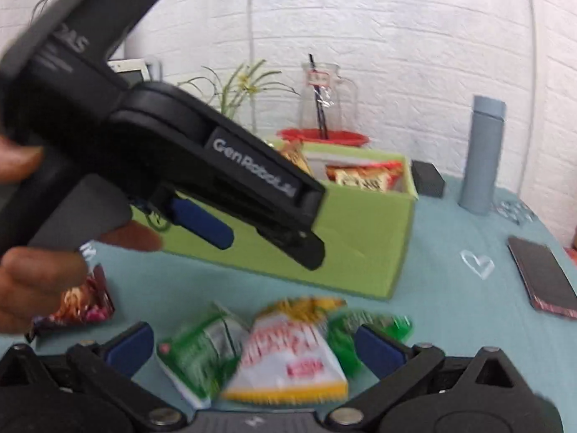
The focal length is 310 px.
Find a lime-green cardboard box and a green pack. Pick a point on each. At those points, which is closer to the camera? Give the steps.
Lime-green cardboard box: at (364, 229), depth ~ 22.0 cm
Green pack: at (200, 359), depth ~ 15.9 cm
Depths: 15.9 < 22.0
Answer: green pack
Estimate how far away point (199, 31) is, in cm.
66.6
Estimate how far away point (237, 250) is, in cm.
27.8
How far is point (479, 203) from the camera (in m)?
0.400
